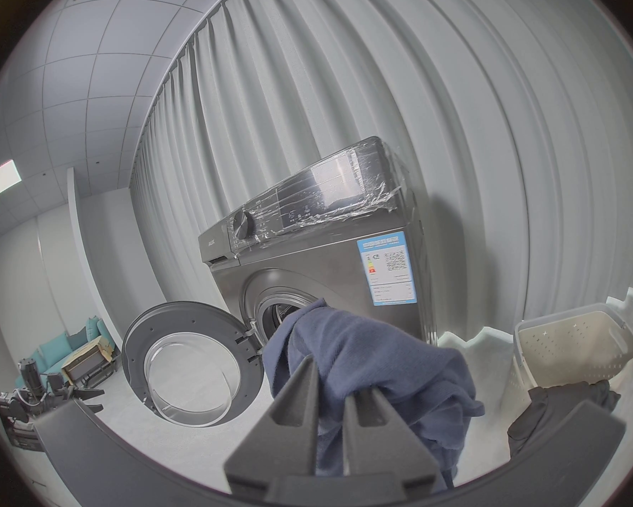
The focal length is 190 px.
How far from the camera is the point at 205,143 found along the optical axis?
114.6 cm

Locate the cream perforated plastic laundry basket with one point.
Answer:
(574, 345)

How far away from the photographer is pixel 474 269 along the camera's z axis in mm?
601

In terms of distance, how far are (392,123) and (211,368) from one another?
1.066m

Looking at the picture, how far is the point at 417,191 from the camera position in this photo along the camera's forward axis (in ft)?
2.151

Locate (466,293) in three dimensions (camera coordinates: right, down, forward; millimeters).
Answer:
(635, 168, 631)

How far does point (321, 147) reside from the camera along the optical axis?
0.808 meters

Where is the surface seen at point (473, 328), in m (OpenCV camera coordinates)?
(0.748, 0.358, 0.665)

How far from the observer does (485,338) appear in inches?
25.43

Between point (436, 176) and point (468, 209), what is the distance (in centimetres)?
17.8

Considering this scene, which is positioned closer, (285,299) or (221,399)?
(285,299)

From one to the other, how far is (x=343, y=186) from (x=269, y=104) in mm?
960

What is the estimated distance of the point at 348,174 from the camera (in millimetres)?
236

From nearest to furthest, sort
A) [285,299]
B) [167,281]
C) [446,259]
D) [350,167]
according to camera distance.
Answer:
[350,167], [285,299], [446,259], [167,281]

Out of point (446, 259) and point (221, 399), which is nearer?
point (221, 399)

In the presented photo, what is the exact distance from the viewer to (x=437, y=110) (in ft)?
1.591

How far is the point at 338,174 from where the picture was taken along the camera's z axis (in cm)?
24.4

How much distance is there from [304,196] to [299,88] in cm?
87.6
